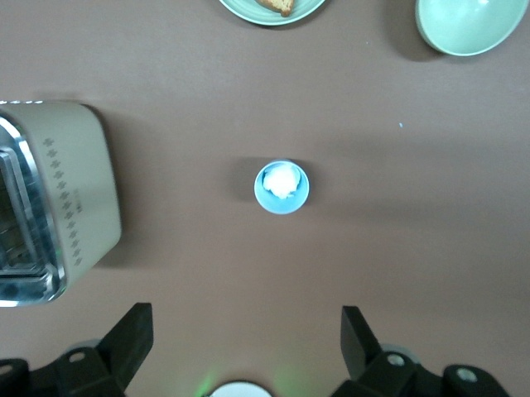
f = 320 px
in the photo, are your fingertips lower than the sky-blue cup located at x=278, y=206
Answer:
Yes
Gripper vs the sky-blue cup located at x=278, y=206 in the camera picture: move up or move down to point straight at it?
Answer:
Up
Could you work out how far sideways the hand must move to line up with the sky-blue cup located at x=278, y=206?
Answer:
Right: 1.1 inches
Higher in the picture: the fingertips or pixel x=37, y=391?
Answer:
The fingertips
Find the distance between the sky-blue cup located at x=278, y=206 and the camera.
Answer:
About 19.6 inches
